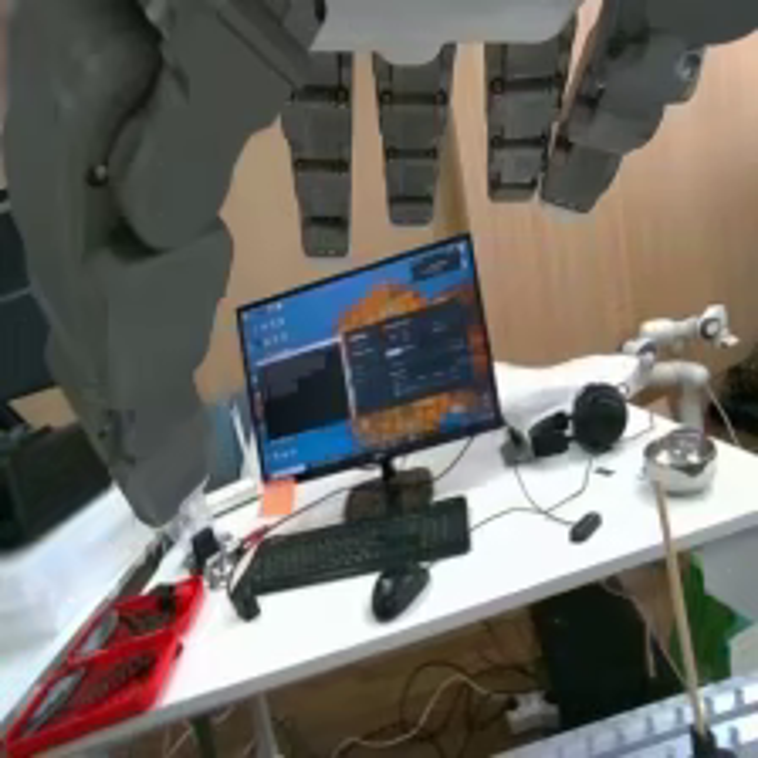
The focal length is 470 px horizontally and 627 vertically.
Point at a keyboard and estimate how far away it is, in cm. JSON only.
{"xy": [370, 546], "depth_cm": 85.7}
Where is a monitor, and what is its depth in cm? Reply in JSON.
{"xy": [387, 360], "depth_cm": 101.6}
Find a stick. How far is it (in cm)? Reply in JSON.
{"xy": [675, 580], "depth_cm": 28.7}
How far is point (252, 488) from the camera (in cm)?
131.0
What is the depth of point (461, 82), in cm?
237.6
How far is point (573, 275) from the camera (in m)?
2.507
